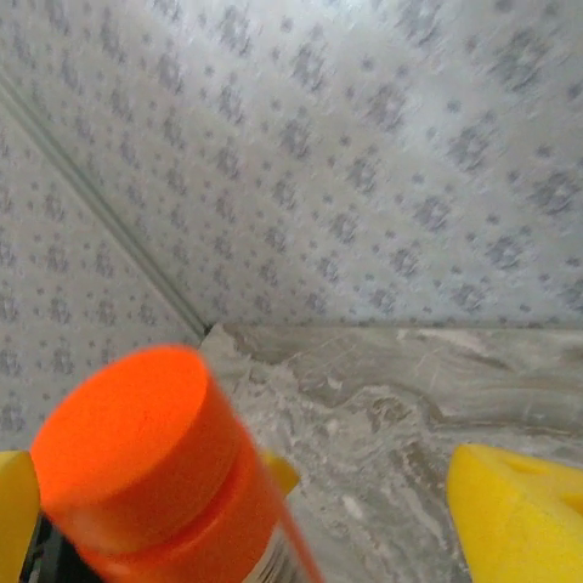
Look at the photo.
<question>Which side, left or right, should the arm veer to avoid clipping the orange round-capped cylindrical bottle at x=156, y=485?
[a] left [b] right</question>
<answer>b</answer>
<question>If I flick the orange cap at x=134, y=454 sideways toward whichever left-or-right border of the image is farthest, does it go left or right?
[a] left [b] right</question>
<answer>b</answer>
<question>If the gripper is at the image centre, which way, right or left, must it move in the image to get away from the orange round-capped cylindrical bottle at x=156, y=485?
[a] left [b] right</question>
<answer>b</answer>
